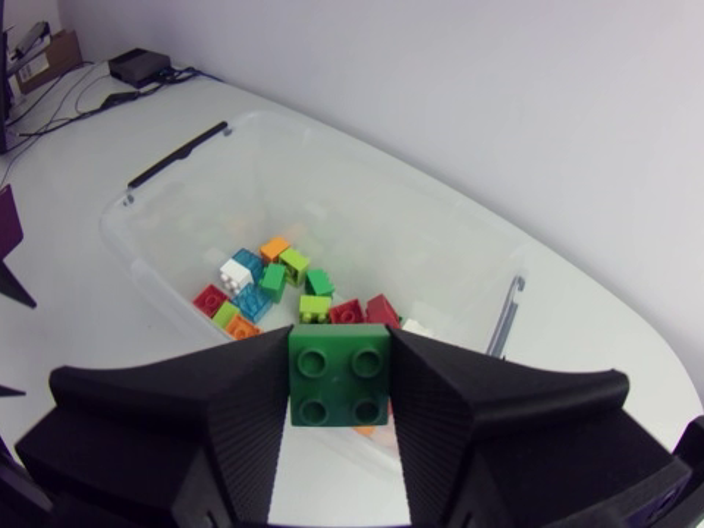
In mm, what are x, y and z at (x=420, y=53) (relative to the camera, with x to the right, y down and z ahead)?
(101, -303, 407)

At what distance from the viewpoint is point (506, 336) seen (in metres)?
0.20

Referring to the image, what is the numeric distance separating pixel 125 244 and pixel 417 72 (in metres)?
0.45

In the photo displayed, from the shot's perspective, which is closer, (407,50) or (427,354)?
(427,354)

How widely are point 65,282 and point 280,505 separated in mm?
396

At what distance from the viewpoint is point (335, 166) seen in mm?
277

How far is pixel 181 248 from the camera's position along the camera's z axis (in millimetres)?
285

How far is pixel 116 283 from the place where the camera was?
1.154ft

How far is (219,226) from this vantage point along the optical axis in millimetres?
319

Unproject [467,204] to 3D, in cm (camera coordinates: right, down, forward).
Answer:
(18.6, -9.4, 50.9)

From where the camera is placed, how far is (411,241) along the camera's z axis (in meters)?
0.28

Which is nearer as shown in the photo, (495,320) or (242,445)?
(242,445)

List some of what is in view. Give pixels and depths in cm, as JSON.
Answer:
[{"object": "green brick", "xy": [339, 373], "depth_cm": 10.2}]

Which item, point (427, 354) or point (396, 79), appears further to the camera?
point (396, 79)

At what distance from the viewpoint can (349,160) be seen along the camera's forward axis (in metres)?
0.27

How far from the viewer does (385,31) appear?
0.41 m

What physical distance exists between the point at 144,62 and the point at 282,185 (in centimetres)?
74.3

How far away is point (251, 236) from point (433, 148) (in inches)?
12.82
